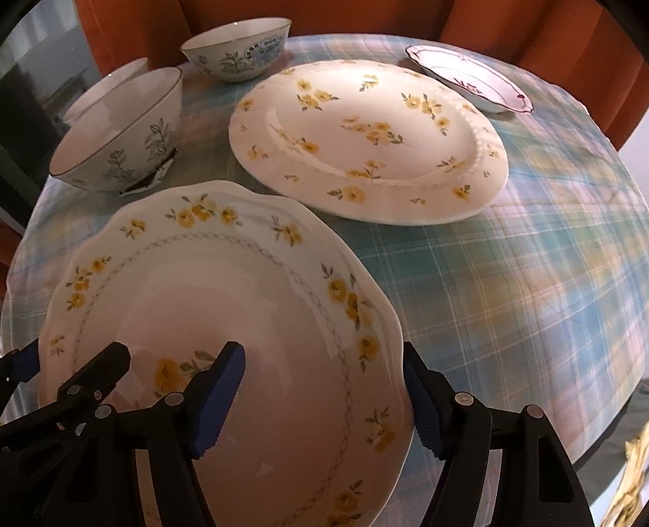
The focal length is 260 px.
The 3D distance between the plaid cloth located at 533,264 and the spot at pixel 133,429 comes to 239 millimetres.
Of the small pink-flowered dish located at 468,78 and the spot at pixel 133,429, the one with the larger depth is the small pink-flowered dish located at 468,78.
The spot at pixel 270,374 lies at roughly 112 millimetres from the camera.
From the lens, the spot at pixel 146,130 is about 119 millimetres away.
